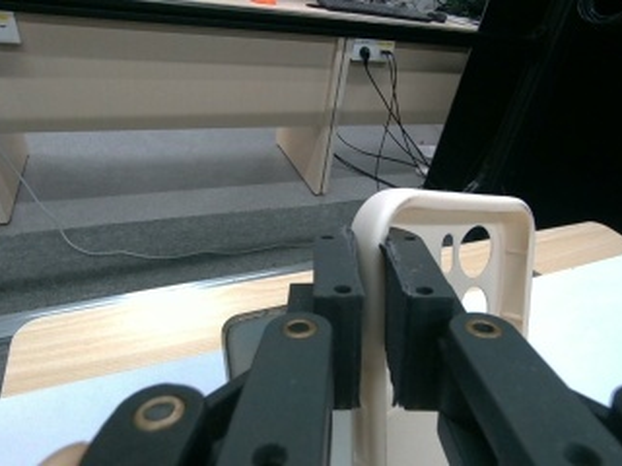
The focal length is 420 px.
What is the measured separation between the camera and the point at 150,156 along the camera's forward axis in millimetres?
2072

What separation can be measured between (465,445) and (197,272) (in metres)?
1.43

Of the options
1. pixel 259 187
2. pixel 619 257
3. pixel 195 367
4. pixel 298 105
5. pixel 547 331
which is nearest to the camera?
pixel 195 367

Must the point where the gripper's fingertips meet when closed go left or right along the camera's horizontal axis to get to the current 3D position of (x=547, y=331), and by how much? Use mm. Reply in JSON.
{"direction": "right", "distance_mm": 227}

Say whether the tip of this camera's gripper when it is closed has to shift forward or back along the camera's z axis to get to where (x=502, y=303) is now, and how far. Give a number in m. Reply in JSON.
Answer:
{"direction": "forward", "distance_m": 0.068}

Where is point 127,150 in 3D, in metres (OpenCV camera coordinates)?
(-0.893, -0.403, 2.096)

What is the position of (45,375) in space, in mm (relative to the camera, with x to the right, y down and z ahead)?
(-211, 114, 344)

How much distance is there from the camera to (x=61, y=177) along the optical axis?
1826 millimetres

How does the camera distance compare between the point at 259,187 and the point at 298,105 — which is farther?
the point at 259,187

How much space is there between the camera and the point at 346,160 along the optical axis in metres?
2.26

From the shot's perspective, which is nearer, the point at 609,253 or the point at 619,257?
the point at 619,257

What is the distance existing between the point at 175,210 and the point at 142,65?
55.7 centimetres

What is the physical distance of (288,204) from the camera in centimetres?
183.6

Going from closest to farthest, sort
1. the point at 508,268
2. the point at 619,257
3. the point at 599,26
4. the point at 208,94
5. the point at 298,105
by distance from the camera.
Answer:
the point at 508,268 → the point at 619,257 → the point at 599,26 → the point at 208,94 → the point at 298,105

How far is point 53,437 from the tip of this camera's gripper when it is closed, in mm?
284

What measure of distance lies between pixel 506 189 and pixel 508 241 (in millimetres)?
1460

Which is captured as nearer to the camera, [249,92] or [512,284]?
[512,284]

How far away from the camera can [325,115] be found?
1702mm

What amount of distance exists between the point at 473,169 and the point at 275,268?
0.83 m

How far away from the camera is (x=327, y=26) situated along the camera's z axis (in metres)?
1.12

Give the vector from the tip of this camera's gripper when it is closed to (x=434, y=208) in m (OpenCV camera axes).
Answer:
(0.028, -0.016, 0.031)

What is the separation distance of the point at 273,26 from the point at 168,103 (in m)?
0.59

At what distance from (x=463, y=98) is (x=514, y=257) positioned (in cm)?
140.8

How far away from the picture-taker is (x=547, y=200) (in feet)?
4.43

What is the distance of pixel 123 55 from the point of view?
1.36 meters

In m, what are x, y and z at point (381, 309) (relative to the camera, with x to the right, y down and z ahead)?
(0.017, 0.019, 0.101)

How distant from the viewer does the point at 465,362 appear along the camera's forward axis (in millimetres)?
64
